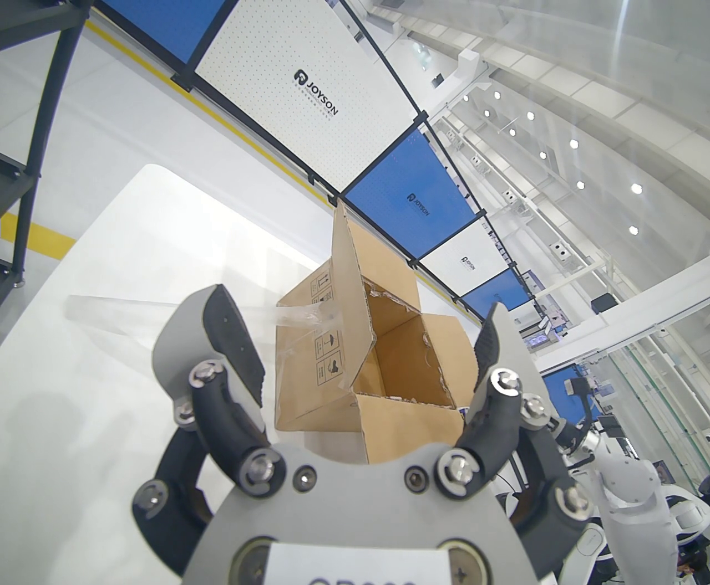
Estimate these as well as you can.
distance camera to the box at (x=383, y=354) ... 0.67 m.
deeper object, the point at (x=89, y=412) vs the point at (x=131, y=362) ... The point at (x=131, y=362).
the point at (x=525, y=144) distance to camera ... 5.85 m.
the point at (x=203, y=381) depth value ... 0.08 m.
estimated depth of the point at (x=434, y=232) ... 3.37 m.
